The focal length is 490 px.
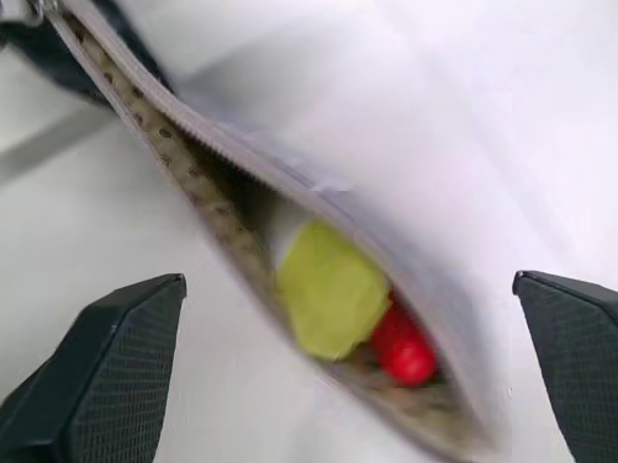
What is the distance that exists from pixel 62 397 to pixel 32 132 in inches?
7.57

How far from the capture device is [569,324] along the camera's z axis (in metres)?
0.082

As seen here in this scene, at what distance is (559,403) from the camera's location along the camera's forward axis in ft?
0.276

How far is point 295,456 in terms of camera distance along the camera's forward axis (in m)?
0.192

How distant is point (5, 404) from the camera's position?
0.062 m

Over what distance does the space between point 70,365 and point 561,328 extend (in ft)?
0.258

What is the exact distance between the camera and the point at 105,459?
62 millimetres

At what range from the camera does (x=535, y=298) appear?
0.094 m

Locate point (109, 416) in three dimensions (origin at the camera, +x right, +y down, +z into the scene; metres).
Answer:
(-0.027, 0.025, 0.064)

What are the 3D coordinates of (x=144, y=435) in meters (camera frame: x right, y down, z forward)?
(-0.026, 0.033, 0.076)

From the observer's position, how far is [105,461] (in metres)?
0.062

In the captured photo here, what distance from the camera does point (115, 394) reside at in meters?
0.066

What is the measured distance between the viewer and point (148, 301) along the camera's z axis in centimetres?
8.1

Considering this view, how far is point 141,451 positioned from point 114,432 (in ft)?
0.035

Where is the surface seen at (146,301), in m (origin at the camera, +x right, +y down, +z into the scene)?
(-0.027, 0.012, 0.081)
